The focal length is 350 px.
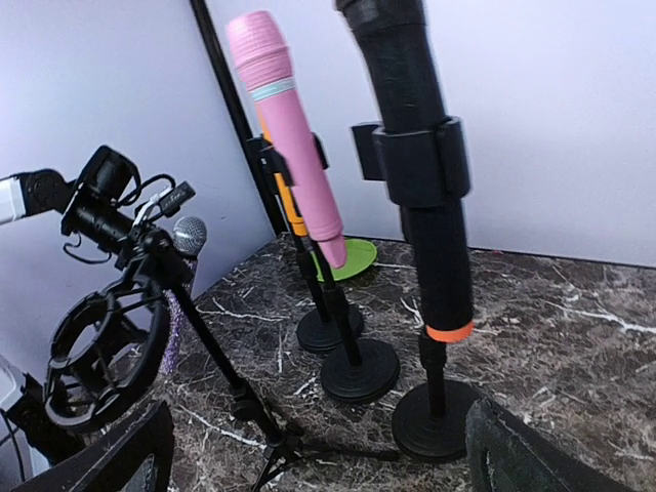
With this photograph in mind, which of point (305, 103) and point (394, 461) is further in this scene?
point (305, 103)

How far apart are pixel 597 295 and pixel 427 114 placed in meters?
0.46

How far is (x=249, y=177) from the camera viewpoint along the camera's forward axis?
94.4 centimetres

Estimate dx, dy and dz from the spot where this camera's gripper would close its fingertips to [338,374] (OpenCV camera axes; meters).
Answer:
(0.026, 0.116, 0.349)

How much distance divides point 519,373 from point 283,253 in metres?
0.61

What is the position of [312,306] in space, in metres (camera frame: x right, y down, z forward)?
(-0.012, 0.108, 0.628)

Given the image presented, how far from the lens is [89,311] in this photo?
170 mm

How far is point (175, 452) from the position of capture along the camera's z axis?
1.328 ft

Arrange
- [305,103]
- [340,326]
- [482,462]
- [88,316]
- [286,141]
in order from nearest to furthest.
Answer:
[482,462] → [88,316] → [286,141] → [340,326] → [305,103]

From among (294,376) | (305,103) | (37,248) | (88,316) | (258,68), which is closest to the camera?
(88,316)

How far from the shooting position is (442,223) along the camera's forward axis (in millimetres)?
178

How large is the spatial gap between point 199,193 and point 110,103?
314 millimetres

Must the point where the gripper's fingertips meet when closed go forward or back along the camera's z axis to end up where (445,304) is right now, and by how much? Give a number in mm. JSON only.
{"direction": "forward", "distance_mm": 103}

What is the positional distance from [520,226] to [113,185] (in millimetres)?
669

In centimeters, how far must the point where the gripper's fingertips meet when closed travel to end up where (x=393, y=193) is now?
12.5

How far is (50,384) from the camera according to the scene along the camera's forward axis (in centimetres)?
13.7

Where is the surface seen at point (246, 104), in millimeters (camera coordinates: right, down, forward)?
(-189, -376, 860)

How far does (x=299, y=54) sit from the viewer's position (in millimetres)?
673

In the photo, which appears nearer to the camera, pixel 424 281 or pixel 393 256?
pixel 424 281

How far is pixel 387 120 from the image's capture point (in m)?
0.17

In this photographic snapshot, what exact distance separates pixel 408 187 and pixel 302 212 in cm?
14.6

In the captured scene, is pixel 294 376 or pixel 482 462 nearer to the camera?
pixel 482 462

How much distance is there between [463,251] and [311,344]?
37.3 centimetres

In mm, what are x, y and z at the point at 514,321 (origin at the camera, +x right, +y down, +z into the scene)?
(278, 106, 440)

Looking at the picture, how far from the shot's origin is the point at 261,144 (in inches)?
15.74

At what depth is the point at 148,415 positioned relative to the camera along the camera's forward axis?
0.264ft

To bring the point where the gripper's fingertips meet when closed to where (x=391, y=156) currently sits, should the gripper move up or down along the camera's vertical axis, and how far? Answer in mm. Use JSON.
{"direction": "up", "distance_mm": 97}
